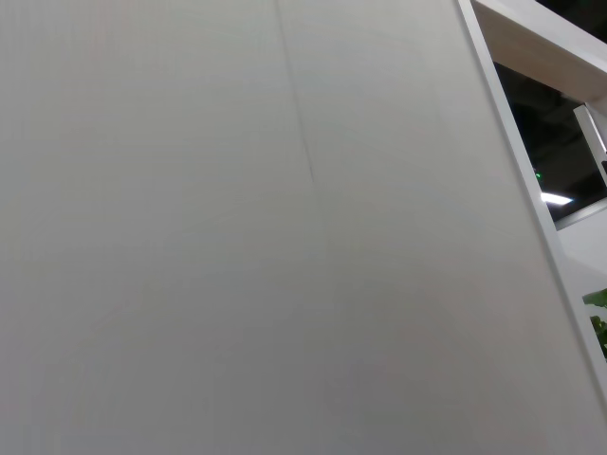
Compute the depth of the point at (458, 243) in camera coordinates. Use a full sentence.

The point at (458, 243) appears at a camera distance of 81.6 cm.

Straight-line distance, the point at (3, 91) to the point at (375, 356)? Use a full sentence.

Going straight from the point at (3, 91) to the point at (375, 356) covers 45.5 cm.

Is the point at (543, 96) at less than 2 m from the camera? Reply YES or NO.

NO

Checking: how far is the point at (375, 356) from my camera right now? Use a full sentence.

In camera coordinates, the point at (375, 356) has a depth of 64.9 cm.

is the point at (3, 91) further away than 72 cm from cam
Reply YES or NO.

NO

